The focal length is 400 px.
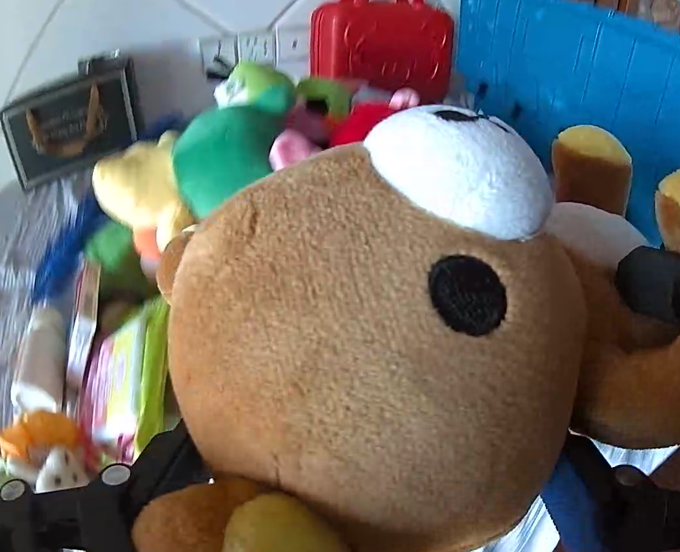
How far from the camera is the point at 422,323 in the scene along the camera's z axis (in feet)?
0.22

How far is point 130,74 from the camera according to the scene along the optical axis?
2.003ft

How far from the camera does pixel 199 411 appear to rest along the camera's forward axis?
0.08 m

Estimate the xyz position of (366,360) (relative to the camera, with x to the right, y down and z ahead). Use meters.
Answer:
(0.004, 0.014, 0.066)

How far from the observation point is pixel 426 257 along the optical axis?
7.1 cm

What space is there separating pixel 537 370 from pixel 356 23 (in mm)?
788

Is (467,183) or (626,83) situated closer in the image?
(467,183)

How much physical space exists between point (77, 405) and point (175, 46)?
0.73 meters

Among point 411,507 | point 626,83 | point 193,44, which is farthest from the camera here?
point 193,44

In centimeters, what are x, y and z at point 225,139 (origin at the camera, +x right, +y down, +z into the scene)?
(-9.8, -11.5, 32.0)

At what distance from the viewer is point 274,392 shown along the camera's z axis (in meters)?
0.07

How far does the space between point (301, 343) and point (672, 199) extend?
0.10m

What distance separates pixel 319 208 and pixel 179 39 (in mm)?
853

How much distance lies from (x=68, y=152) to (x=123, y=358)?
1.877ft

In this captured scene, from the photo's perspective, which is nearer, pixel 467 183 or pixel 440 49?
pixel 467 183

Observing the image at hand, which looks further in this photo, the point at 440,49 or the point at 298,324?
the point at 440,49

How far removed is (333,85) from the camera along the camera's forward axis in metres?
0.56

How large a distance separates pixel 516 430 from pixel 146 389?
27.3 centimetres

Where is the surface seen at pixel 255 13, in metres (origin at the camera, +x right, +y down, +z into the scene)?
(-0.191, -0.564, 0.722)

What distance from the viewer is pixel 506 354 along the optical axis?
6.7 centimetres

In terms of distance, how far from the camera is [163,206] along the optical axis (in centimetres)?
32.2

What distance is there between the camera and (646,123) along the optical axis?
0.34m

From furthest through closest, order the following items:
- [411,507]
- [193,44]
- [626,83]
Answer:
[193,44] → [626,83] → [411,507]
